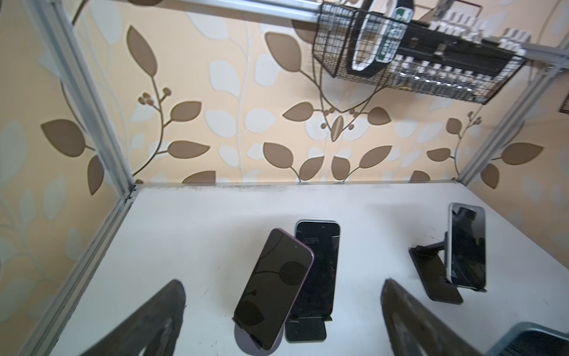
The surface at (227,91) vs the dark phone located at (320,265), which is nearer the lens? dark phone located at (320,265)
Estimate how far from the lens the purple phone located at (274,289) is. (in cm) 28
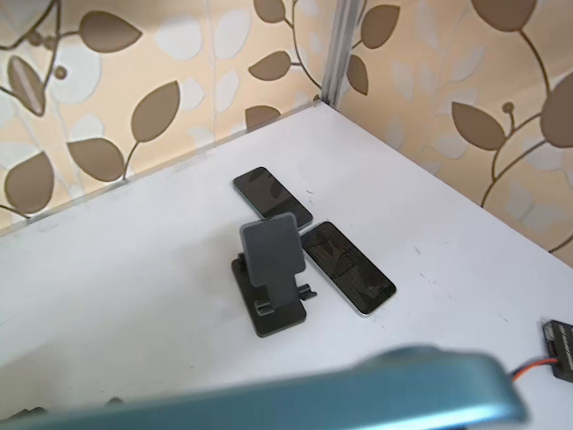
The black folding stand located at (272,273) vs the surface at (572,237), which is nearer the lens? black folding stand located at (272,273)
Estimate how far from the lens the surface at (490,117) is. (in cm) 62
